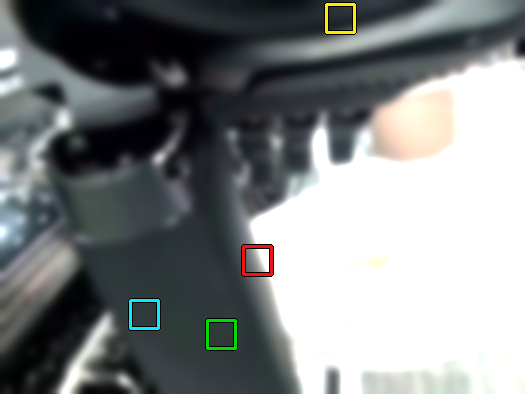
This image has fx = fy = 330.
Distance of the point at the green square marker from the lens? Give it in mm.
71 millimeters.
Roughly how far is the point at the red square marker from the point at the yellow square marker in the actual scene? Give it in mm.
roughly 51 millimeters
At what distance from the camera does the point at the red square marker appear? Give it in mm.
Close to 76 millimeters.
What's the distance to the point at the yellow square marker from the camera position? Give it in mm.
Close to 47 millimeters.
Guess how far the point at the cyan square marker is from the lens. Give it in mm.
The point at the cyan square marker sits about 66 millimeters away.
